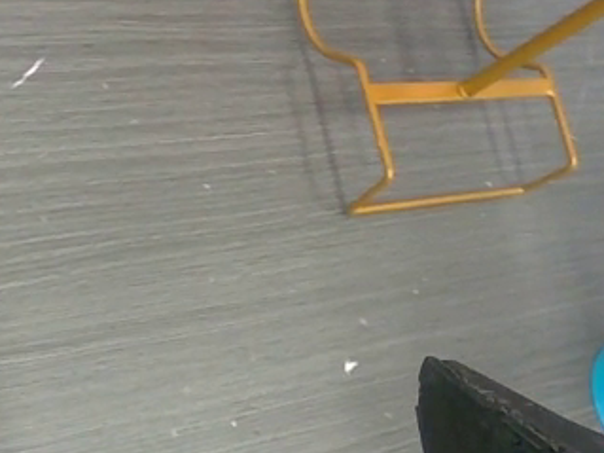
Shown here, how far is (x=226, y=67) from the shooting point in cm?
48.8

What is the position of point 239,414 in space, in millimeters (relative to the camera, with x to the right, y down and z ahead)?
(-34, 100, 433)

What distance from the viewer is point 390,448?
47.6 cm

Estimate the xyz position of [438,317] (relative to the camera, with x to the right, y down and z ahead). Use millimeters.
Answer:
(82, 57, 519)

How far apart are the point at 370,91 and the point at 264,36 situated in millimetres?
80

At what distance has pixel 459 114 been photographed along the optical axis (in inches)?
22.57

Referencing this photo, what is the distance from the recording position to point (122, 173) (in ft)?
1.427

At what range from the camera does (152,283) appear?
42.7 centimetres

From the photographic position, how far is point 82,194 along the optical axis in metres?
0.420

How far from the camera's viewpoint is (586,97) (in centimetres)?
64.6

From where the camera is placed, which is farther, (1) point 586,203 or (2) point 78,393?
(1) point 586,203

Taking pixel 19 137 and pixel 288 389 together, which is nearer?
pixel 19 137

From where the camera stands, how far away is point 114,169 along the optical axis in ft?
1.420

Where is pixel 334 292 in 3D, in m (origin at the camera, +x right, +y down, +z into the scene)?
(0.017, 0.039, 0.485)

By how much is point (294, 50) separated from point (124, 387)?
0.237 meters

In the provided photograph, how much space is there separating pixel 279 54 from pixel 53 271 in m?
0.201

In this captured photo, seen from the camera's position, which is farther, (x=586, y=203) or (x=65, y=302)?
(x=586, y=203)

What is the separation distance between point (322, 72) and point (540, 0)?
21.7 centimetres

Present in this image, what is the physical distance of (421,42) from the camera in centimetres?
57.3

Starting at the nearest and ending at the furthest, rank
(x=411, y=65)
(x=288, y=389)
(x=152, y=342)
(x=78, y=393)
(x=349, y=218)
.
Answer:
1. (x=78, y=393)
2. (x=152, y=342)
3. (x=288, y=389)
4. (x=349, y=218)
5. (x=411, y=65)

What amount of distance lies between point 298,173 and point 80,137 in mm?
134

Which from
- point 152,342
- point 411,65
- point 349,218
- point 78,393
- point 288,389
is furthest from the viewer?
point 411,65

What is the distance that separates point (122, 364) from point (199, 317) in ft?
0.169
